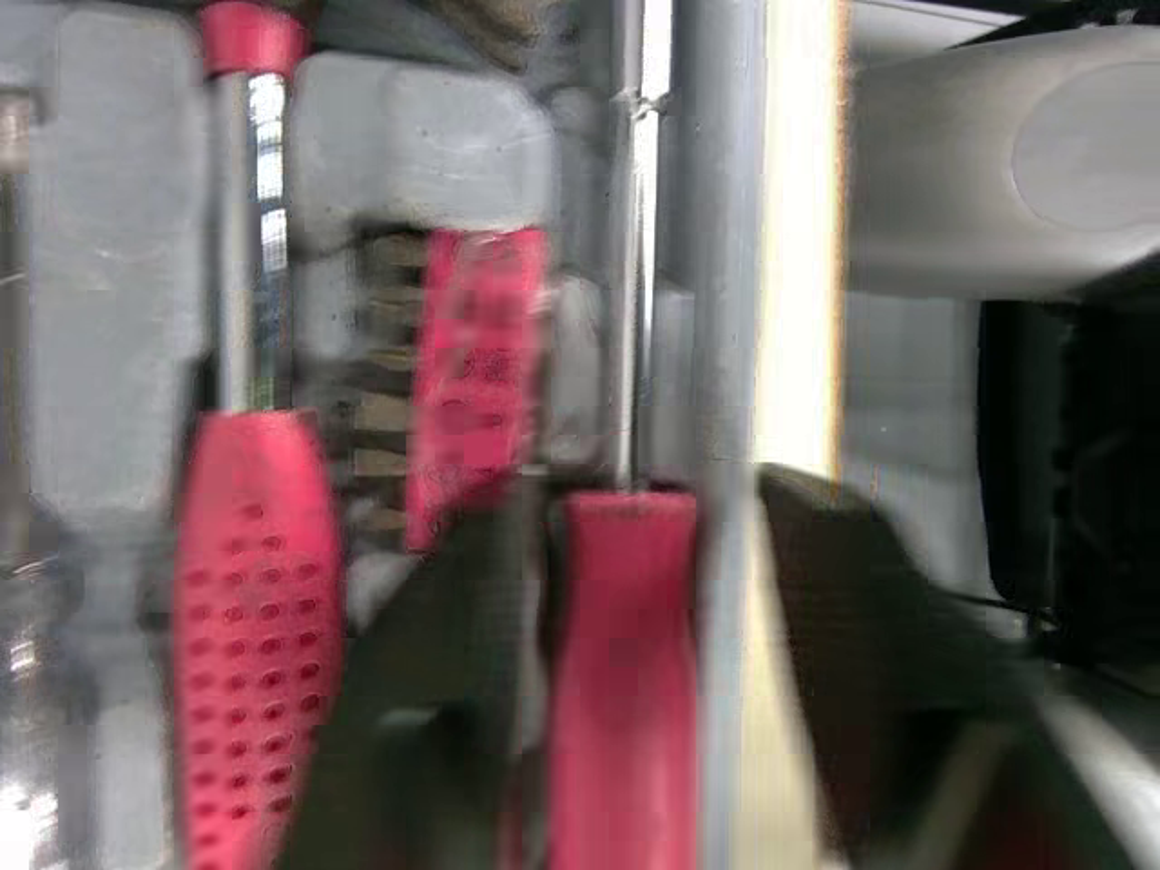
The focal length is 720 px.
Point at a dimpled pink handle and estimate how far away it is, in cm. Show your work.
Position in the image: (622, 780)
Edges: (555, 681), (693, 681)
Apparent size = 693 - 555 = 138 px
Actual size ~ 2.0 cm
Distance from the camera = focal length * actual size / apparent size = 720 * 2.0 / 138 = 10.4 cm
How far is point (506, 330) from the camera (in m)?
0.105
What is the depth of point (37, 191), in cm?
9.0
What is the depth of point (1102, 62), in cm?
23.8
